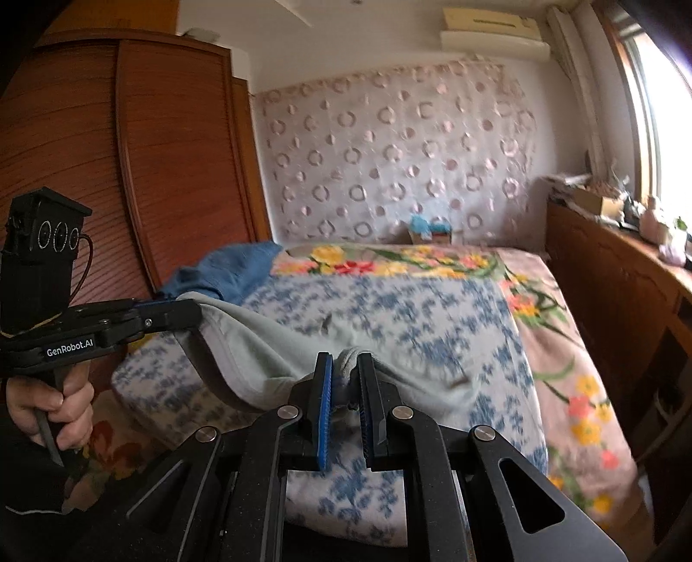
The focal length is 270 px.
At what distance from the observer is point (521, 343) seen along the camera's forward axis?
0.341 m

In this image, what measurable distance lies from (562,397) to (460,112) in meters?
1.881

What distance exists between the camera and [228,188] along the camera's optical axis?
1.188 meters

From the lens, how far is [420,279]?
1.845 feet

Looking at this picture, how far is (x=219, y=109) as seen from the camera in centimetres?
101.3

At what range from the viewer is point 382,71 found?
1.474 meters

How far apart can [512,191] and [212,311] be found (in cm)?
209.6

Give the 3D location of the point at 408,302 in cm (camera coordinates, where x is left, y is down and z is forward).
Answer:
(-11.9, 1.0, 49.0)

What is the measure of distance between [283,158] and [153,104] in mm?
1459

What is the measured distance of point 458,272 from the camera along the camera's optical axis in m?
1.127

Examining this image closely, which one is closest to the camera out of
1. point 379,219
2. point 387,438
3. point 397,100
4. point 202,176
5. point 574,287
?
point 387,438

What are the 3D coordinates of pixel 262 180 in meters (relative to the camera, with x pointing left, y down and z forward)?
(0.731, -1.049, 2.196)

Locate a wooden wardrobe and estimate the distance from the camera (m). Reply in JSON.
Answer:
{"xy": [150, 173], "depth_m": 0.760}

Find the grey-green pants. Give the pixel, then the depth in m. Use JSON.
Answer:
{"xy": [260, 359], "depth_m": 0.167}

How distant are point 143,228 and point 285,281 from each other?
0.648 metres

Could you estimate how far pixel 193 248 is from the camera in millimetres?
1032

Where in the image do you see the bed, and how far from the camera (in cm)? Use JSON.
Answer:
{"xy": [433, 311], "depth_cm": 45.4}

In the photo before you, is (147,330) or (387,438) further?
(147,330)

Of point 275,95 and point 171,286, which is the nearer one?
point 171,286

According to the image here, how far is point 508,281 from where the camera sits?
3.255ft

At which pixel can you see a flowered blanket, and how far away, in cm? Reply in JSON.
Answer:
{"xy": [562, 345], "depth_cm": 60.4}
